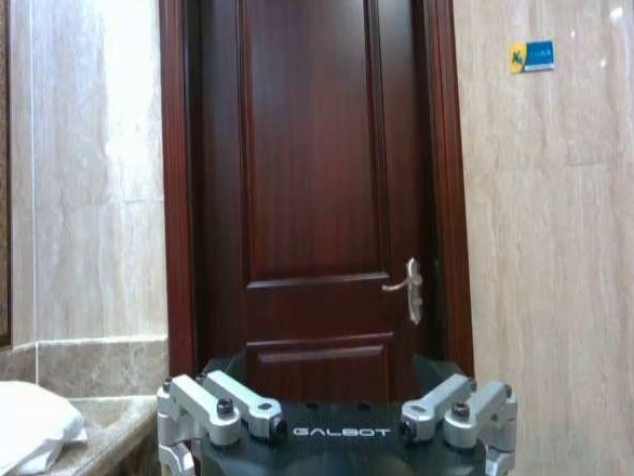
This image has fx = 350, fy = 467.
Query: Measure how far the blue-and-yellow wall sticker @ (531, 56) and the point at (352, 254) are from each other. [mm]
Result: About 637 mm.
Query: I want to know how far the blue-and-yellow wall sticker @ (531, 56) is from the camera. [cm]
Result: Close to 97.3 cm.
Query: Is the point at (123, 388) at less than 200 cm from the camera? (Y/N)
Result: Y
